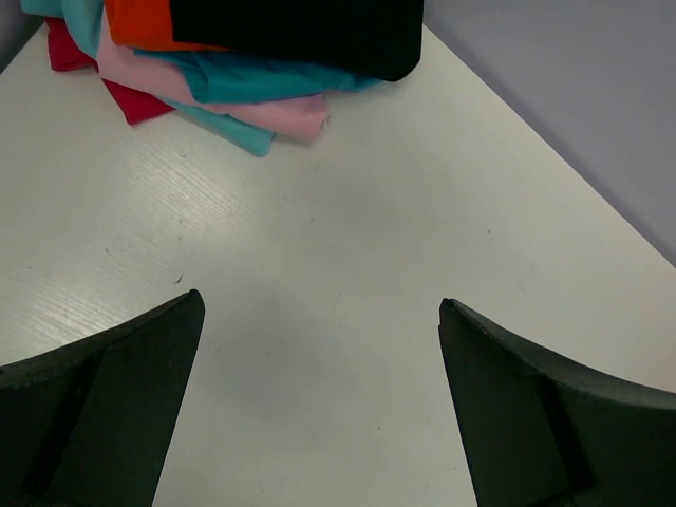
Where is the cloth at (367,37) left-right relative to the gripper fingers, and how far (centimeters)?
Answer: About 3.0 centimeters right.
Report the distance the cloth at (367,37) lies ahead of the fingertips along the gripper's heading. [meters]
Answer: 0.321 meters.
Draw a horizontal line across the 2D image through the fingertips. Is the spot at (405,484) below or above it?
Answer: The spot at (405,484) appears below the fingertips in the 2D image.
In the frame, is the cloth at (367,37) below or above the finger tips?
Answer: The cloth at (367,37) appears above the finger tips in the frame.
